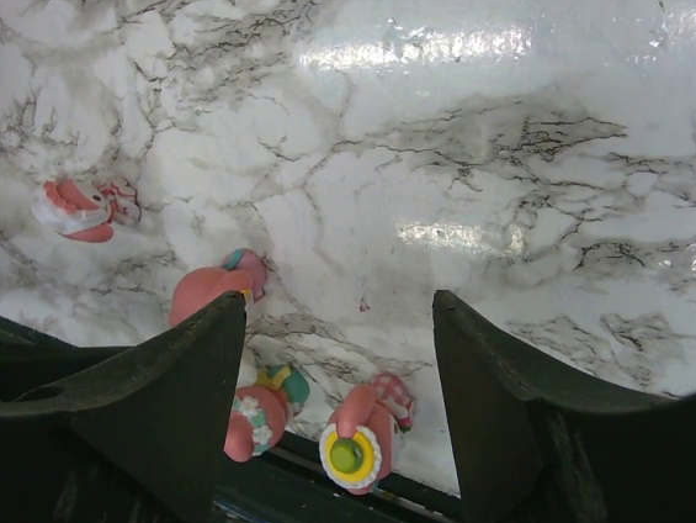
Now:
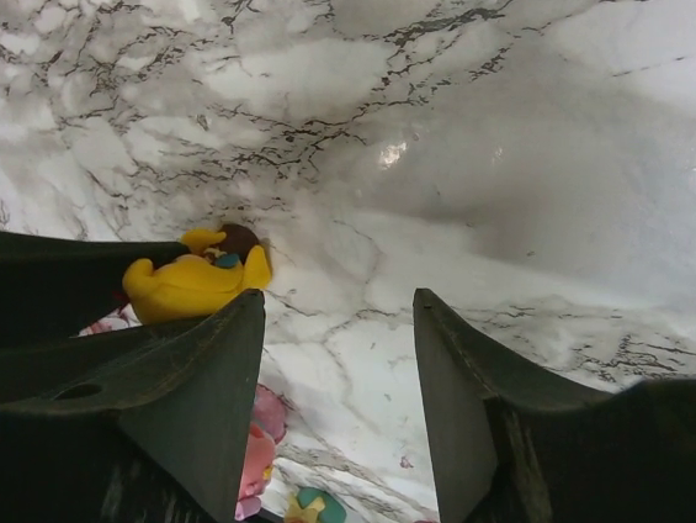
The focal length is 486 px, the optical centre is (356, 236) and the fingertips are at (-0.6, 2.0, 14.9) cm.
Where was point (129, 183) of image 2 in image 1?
[166, 65]
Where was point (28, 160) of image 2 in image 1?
[86, 63]
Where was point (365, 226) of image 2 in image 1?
[343, 64]
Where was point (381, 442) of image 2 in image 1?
[343, 286]
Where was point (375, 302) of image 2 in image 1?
[346, 133]
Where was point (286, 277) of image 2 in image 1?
[280, 126]
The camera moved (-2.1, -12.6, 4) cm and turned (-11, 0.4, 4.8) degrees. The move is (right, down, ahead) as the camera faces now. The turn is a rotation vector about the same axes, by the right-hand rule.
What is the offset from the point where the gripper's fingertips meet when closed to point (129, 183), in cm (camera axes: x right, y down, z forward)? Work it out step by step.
Match in image 1: (166, 65)
Lens distortion: small
Corrected for the turn = (166, 65) rotated by (11, -0.4, -4.8) degrees = (126, -31)
Parallax in y = -31 − 183 = -214 px
Pixels from centre = -31 − 236 = -267 px
Depth = (focal length × move down − pixels from centre × move ahead) ÷ parallax = (486 × (-12.6) − (-267) × 4) ÷ (-214) = (-6123.6 − (-1068)) ÷ (-214) = -5055.6 ÷ (-214) = 23.6 cm
Right of the camera = (x − centre x) × depth ÷ focal length = (129 − 356) × 23.6 ÷ 486 = -11.0 cm
Down from the camera = (y − centre y) × depth ÷ focal length = (183 − 236) × 23.6 ÷ 486 = -2.6 cm
Offset = (right, down, depth) − fingertips = (-11.0, -2.6, 23.6) − (-0.6, 2.0, 14.9) = (-10.4, -4.6, 8.7) cm
Between the fingers? no
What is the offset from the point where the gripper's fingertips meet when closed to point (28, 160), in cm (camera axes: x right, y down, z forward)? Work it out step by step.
Match in image 1: (86, 63)
Lens distortion: small
Corrected for the turn = (86, 63) rotated by (11, -0.4, -4.8) degrees = (38, -25)
Parallax in y = -25 − 160 = -185 px
Pixels from centre = -25 − 236 = -261 px
Depth = (focal length × move down − pixels from centre × move ahead) ÷ parallax = (486 × (-12.6) − (-261) × 4) ÷ (-185) = (-6123.6 − (-1044)) ÷ (-185) = -5079.6 ÷ (-185) = 27.5 cm
Right of the camera ≈ -18.9 cm
Down from the camera ≈ -4.4 cm
Offset = (right, down, depth) − fingertips = (-18.9, -4.4, 27.5) − (-0.6, 2.0, 14.9) = (-18.3, -6.4, 12.6) cm
Between the fingers? no
